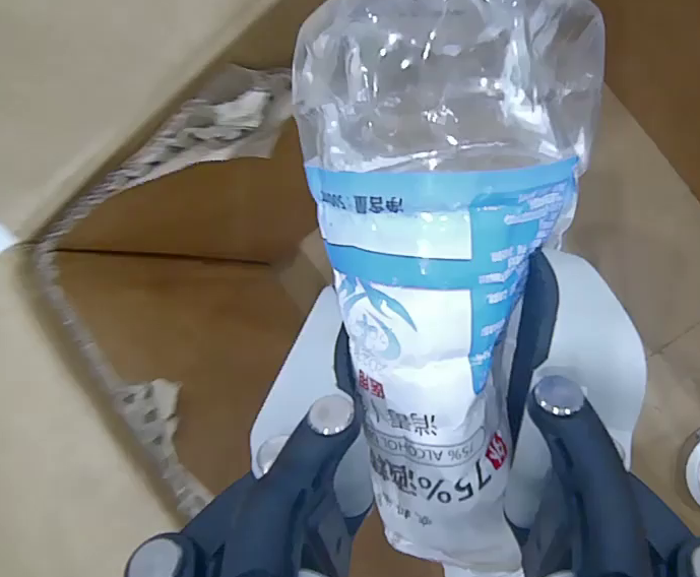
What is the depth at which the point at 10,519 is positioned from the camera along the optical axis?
0.180m

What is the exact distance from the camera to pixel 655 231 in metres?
0.243

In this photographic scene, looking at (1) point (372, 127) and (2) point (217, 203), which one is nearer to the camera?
(1) point (372, 127)

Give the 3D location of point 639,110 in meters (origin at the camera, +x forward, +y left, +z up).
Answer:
(0.223, -0.145, 0.089)

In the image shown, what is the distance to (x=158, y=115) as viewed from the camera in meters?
0.164

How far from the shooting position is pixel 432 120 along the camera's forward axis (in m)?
0.083

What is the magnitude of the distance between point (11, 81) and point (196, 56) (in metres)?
0.055

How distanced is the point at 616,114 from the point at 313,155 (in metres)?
0.227

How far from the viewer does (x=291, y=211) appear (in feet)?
0.904

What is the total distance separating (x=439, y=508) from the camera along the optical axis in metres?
0.106

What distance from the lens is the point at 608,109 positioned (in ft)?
0.813

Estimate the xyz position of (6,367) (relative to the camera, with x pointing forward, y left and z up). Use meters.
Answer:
(0.180, 0.108, -0.026)

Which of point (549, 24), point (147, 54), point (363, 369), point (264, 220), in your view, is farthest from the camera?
point (264, 220)

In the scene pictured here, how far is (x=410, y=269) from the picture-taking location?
0.088m

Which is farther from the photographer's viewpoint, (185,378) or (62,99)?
(185,378)

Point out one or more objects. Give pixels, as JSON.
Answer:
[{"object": "clear bottle", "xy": [443, 135]}]

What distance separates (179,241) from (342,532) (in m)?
0.185

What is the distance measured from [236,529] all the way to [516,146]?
2.88 inches
